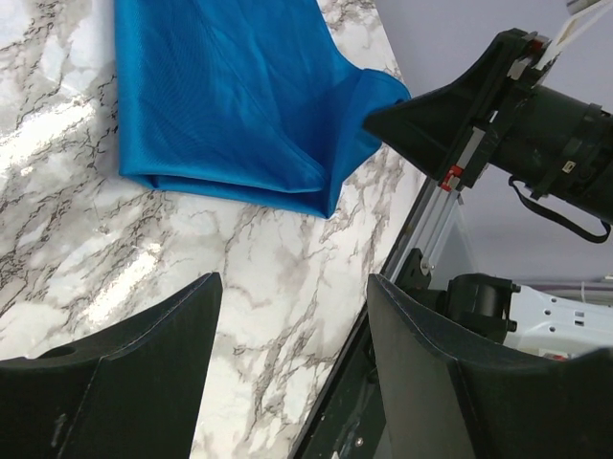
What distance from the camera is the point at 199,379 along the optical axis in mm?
121

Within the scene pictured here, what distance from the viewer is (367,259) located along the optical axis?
48.6cm

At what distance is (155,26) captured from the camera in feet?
0.862

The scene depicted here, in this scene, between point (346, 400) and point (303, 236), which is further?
point (346, 400)

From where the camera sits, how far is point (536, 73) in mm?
204

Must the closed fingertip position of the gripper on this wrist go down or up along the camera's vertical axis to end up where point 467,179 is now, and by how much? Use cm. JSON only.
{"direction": "up", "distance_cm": 5.6}

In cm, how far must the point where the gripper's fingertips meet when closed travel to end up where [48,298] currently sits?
16.9

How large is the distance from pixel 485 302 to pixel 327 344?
0.189 meters

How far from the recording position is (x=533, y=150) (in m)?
0.230

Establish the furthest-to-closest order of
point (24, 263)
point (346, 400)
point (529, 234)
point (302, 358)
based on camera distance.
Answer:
point (529, 234) → point (346, 400) → point (302, 358) → point (24, 263)

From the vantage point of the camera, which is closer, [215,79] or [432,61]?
[215,79]

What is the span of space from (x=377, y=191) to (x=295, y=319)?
0.224m

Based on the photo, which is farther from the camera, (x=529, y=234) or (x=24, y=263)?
(x=529, y=234)

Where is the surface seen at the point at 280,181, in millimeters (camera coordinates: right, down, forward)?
(-27, -50, 354)

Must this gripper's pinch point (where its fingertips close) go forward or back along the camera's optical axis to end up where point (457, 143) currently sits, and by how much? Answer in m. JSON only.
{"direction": "forward", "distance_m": 0.102}

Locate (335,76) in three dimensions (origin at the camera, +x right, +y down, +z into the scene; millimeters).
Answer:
(32, -188, 448)

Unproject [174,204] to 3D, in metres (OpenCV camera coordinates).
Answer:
(-0.104, -0.023, 0.289)

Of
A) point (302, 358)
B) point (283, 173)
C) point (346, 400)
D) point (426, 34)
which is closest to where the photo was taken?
point (283, 173)

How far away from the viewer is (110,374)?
2.66 inches

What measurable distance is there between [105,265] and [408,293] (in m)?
0.384

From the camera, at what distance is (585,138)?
21.8 centimetres

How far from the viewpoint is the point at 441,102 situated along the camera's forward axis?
0.260 m

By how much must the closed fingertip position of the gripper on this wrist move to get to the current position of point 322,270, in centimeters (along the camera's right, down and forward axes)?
(2.1, 2.1, 26.9)

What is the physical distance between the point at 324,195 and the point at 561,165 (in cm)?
22.3

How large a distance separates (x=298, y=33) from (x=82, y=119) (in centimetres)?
25.3

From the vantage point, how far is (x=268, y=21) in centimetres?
36.9

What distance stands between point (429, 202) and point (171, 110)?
0.482 m
